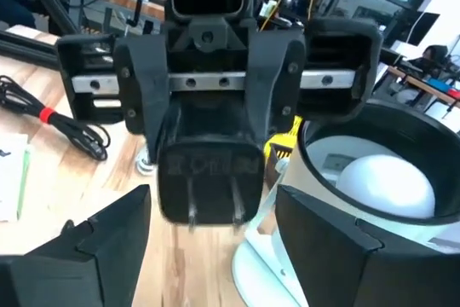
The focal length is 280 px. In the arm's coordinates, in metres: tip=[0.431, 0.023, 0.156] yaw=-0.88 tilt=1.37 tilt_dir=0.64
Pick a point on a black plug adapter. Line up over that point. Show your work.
Black plug adapter: at (207, 174)
Spot straight below the gripper: (219, 198)
Gap right in the picture ≈ -0.011 m
Gap up in the picture ≈ -0.010 m (measured in the arm's xy plane; from this camera angle, the point appears above the landing spot)
Picture right, in the arm's axes = (cos(yaw), sin(yaw)) = (cos(-0.88), sin(-0.88)) = (0.637, -0.771)
Picture up, in the arm's axes = (-sin(yaw), cos(yaw)) = (0.771, 0.637)
Move = gap right · picture right + gap up · picture up = -0.011 · (0.637, -0.771) + (-0.010) · (0.771, 0.637) = (-0.015, 0.002) m
Target = tip + move = (0.431, 0.023) + (-0.015, 0.002) = (0.416, 0.025) m
Distance to move = √((-0.015)² + 0.002²) = 0.015 m
Lined up to begin with (within 0.02 m)? 0.015 < 0.02, so yes
